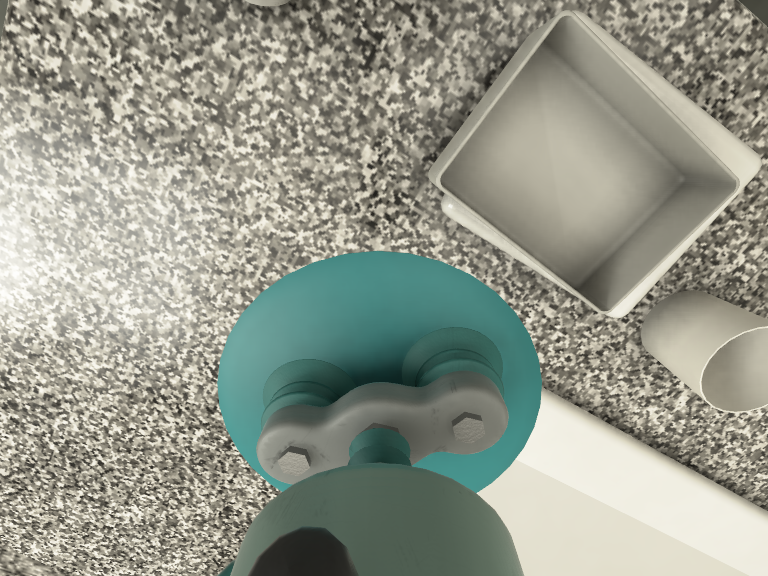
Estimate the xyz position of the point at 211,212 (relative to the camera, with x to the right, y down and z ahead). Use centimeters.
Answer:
(-16.2, -7.1, 35.4)

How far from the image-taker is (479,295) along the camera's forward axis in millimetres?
114

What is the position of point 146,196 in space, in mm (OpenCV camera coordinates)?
(-220, -85, 349)

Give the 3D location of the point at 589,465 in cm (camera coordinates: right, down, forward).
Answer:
(23.4, 20.2, 43.0)

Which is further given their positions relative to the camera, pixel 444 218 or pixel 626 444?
pixel 626 444

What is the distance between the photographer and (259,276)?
377 mm

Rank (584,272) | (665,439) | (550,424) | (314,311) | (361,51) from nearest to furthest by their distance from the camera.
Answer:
(314,311) → (361,51) → (584,272) → (550,424) → (665,439)

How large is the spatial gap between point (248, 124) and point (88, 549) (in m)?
0.618

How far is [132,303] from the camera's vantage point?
38.8 cm

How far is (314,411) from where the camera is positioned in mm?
106

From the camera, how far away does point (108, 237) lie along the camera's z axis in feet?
1.191

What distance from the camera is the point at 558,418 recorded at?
406mm

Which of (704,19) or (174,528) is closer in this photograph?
(704,19)

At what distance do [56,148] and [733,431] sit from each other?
2.532 ft

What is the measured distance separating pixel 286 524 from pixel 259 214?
332 mm

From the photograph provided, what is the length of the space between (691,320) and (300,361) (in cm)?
37.8

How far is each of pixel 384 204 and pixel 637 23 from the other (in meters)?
0.246

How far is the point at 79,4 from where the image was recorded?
29.5 cm

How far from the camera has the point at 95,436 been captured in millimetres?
452

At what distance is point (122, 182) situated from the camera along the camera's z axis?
344 millimetres

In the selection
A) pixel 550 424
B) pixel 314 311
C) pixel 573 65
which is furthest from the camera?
pixel 550 424

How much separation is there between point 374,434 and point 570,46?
0.958 feet
